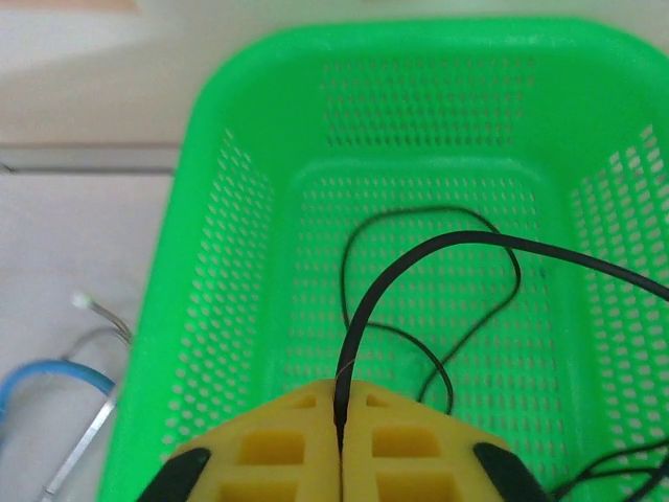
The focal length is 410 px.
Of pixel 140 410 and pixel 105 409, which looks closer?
pixel 140 410

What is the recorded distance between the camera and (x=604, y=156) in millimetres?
245

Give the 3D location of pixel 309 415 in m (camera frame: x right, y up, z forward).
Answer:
(-0.005, -0.030, 0.074)

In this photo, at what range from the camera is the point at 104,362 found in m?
0.279

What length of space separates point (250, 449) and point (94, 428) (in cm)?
25.2

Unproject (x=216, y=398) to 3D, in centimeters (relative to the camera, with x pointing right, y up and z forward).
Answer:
(-6.3, -7.9, 21.8)

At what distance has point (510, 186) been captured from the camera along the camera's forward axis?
29.3 centimetres

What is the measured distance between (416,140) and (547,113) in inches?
3.38

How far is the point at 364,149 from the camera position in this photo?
1.005 feet

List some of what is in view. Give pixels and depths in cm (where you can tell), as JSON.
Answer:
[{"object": "black cable", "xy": [470, 237]}, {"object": "green basket", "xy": [225, 209], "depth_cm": 23.4}]

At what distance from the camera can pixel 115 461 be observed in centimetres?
16.3

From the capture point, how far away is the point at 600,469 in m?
0.221

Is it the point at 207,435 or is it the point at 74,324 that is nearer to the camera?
the point at 207,435

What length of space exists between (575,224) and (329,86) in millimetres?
182

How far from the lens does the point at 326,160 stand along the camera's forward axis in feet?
1.017

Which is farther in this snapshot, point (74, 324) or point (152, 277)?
point (74, 324)

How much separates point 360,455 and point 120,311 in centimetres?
28.0

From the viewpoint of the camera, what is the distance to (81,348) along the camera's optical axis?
11.20 inches
